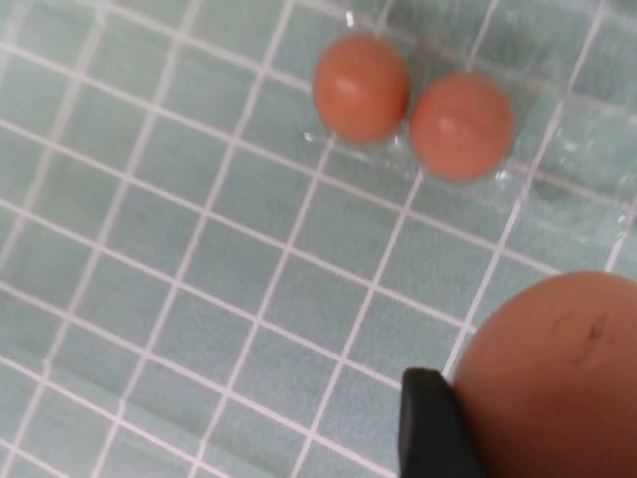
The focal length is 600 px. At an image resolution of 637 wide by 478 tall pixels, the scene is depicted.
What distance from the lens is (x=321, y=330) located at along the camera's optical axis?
0.302 meters

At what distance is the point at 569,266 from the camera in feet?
0.933

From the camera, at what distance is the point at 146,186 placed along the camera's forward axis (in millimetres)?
322

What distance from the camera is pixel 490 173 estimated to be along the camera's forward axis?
0.957 feet

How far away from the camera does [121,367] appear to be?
12.55 inches

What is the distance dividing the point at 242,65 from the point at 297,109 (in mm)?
38

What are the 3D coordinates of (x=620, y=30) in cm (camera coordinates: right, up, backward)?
(14.2, 10.4, -28.5)

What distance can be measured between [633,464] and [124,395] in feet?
0.896

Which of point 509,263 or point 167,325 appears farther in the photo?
point 167,325

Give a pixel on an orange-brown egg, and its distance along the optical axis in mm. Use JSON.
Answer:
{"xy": [563, 383], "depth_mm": 95}

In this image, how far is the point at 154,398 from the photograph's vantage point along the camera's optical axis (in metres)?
0.315

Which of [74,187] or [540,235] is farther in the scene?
[74,187]

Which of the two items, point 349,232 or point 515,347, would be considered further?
point 349,232

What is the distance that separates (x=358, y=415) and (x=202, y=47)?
206mm

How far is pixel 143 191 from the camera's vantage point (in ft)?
1.055

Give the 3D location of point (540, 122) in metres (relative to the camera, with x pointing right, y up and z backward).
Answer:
(0.107, 0.062, -0.289)

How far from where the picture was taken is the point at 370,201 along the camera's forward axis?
30.1 centimetres

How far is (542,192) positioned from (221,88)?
0.170 meters
